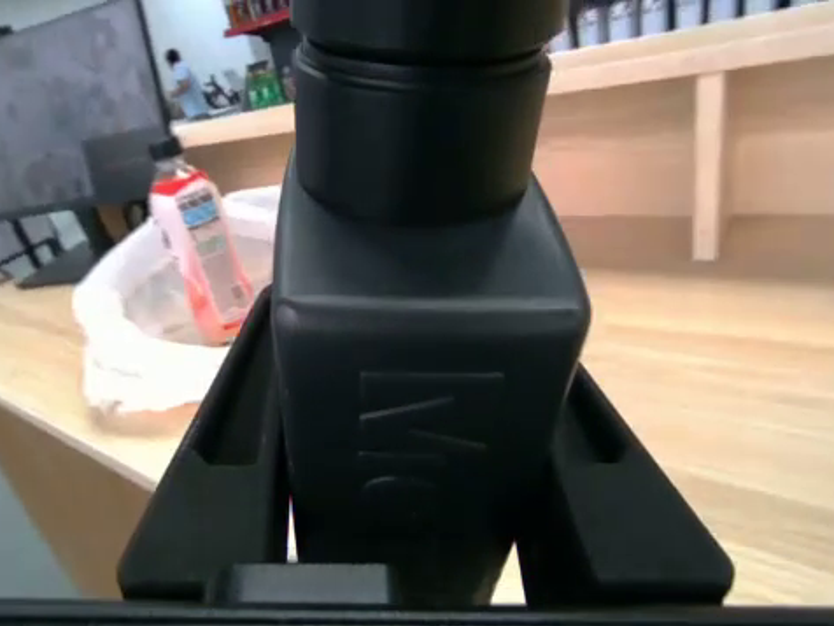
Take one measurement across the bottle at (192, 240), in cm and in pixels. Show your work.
True size ~ 5.7 cm
Edge pixels: (170, 250), (227, 227)
Size in pixels = sqrt((227 - 170)**2 + (250 - 227)**2) = 61 px
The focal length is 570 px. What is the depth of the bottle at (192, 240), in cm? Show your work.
Distance = focal length * true size / size in pixels = 570 * 5.7 / 61 = 53.3 cm
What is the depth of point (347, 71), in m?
0.06
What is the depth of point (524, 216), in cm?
7.4
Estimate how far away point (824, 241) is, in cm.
44.8
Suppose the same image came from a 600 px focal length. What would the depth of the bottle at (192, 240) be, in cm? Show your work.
Distance = focal length * true size / size in pixels = 600 * 5.7 / 61 = 56.1 cm
